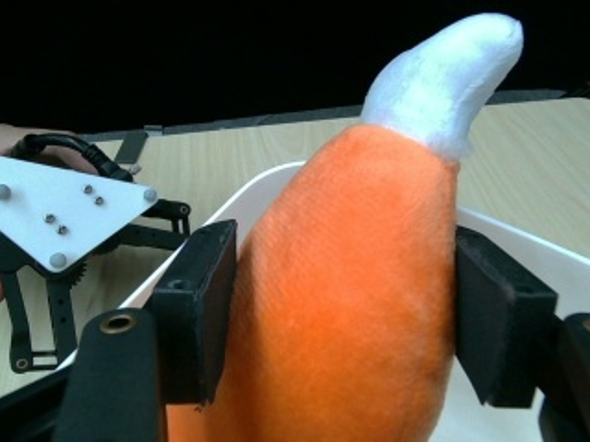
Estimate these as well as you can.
Operator: Looking at this photo, is pixel (548,271) farther from the camera than pixel (378,221)? Answer in JSON.
Robot: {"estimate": true}
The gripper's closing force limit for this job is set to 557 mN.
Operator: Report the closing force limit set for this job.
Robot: The closing force limit is 557 mN.
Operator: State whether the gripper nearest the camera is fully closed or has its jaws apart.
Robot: Open, with its jaws apart
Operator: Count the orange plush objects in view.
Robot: One
Operator: How far is the orange plush drumstick at pixel (347,277) from where the picture was taken? [m] Answer in JSON.
Robot: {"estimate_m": 0.078}
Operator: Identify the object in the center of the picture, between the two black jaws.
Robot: An orange and white plush toy
